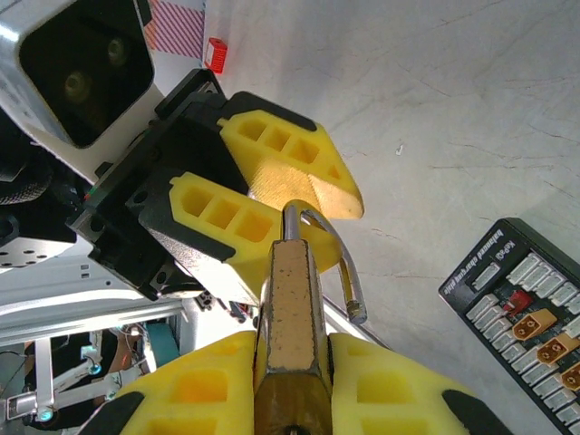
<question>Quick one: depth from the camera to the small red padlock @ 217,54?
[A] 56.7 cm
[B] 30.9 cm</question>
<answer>[A] 56.7 cm</answer>
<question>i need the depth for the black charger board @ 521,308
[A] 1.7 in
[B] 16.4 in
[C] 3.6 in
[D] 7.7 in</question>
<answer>[D] 7.7 in</answer>
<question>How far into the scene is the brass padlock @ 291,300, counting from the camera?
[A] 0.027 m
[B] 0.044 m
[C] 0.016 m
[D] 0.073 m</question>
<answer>[D] 0.073 m</answer>
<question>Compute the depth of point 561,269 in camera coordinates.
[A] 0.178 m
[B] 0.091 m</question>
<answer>[A] 0.178 m</answer>
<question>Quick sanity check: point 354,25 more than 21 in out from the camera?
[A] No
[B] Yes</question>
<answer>[A] No</answer>
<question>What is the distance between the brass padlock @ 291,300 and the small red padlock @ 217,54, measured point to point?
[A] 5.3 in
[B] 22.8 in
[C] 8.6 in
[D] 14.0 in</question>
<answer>[B] 22.8 in</answer>
